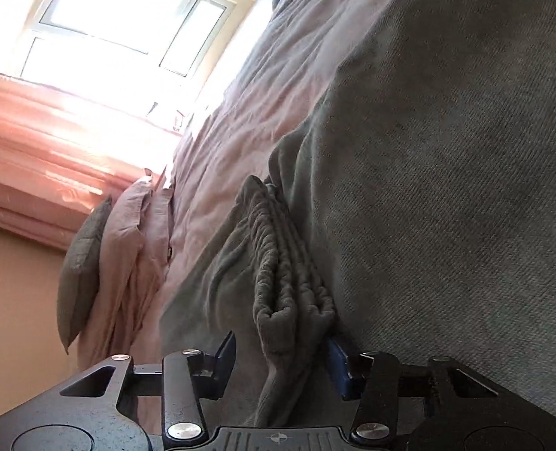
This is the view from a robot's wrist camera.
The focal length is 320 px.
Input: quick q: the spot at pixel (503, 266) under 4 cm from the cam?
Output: No.
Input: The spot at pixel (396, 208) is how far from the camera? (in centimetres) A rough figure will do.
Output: 14 cm.
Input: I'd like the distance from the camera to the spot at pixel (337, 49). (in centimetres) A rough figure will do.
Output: 30 cm.
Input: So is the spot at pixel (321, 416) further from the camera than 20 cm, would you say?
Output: No.
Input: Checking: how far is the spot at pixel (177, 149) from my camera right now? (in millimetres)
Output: 1272 mm.
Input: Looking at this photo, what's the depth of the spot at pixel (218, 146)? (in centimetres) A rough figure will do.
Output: 66 cm.
